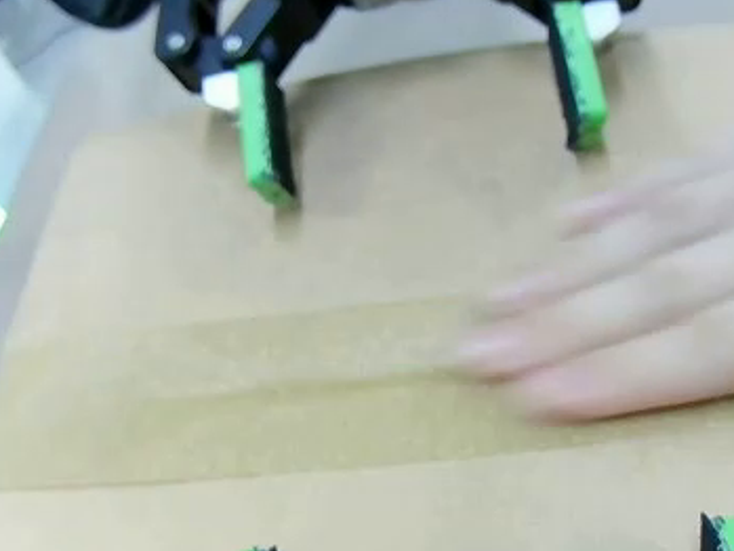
Given 10 centimeters, is the spot at pixel (167, 457) nearer the camera than that? (Y/N)
N

Roughly how much farther back than the spot at pixel (503, 518) is the spot at pixel (388, 57) (centimetres)? Round it. Number only.
29

The spot at pixel (7, 1) or the spot at pixel (324, 486), which one's closer?
spot at pixel (324, 486)

in the picture how much farther away the spot at pixel (57, 28) is than the spot at pixel (440, 505)
(Unit: centimetres) Round it. Number only.
236

how far apart the spot at pixel (503, 518) and the spot at pixel (167, 457)
(Unit: centimetres) Round it. Number only.
9

